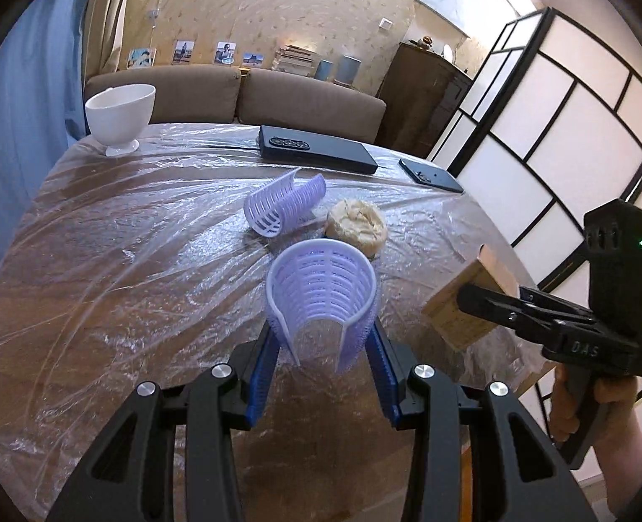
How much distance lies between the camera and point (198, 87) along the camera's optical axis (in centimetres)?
101.9

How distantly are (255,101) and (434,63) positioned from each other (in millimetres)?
1158

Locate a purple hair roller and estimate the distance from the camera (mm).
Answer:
(322, 299), 117 mm

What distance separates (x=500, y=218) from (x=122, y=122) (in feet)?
4.082

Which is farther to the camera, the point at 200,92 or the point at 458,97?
the point at 458,97

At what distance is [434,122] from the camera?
153.5 centimetres

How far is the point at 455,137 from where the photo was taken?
1243 millimetres

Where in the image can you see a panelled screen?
(554,136)

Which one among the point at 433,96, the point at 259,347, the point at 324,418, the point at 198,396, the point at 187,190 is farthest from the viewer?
the point at 433,96

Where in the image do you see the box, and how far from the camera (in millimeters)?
(457, 326), 164 millimeters

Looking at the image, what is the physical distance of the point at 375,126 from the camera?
155.1 centimetres

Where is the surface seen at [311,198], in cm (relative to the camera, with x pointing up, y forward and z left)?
(4.9, 20.1, 0.8)

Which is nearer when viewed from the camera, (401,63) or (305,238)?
(305,238)

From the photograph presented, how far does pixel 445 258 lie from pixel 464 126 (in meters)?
1.328

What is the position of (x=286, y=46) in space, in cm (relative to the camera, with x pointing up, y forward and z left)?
(131.1, 116.4, 21.0)

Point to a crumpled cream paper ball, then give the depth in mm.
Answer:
(357, 226), 208 mm

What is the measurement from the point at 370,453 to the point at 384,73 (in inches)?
83.73

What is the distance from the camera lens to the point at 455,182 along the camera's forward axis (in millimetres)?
445

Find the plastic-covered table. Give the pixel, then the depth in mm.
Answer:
(114, 249), 143 mm

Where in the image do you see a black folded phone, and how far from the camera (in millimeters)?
(319, 150), 294 millimeters

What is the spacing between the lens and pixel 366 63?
1.437 m

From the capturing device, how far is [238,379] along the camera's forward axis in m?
0.075

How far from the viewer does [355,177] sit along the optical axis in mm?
310
